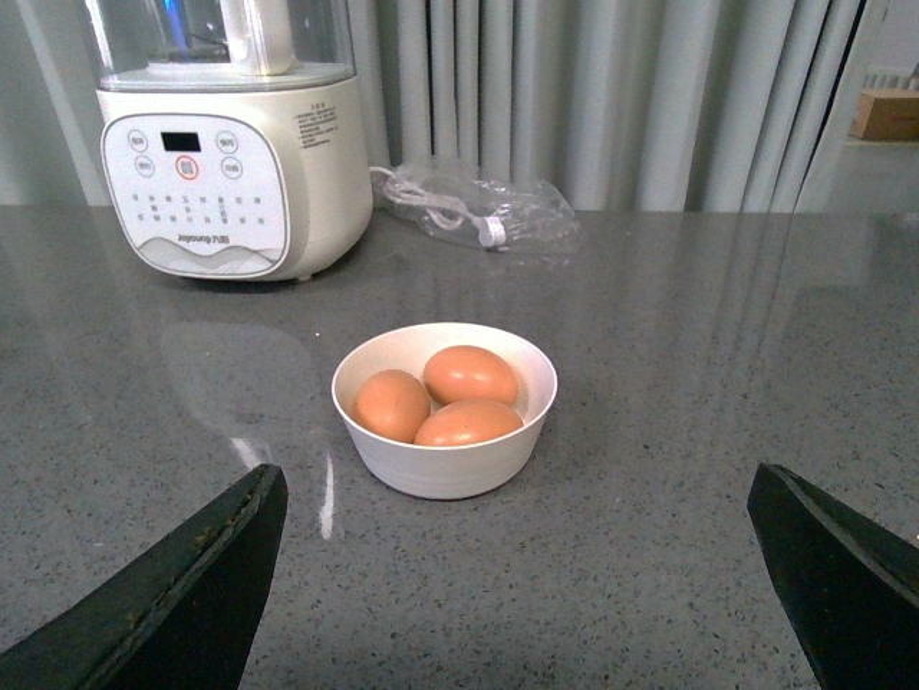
the white bowl @ (447, 466) left/right of gripper: Left.
camera range to the white bowl @ (447, 466): 26.4 cm.
